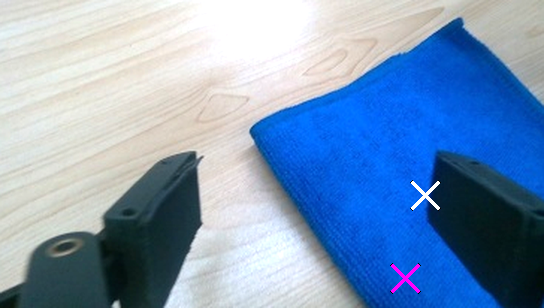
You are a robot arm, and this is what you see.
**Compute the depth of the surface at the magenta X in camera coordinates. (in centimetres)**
13.3 centimeters.

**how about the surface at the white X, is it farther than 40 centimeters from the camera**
no

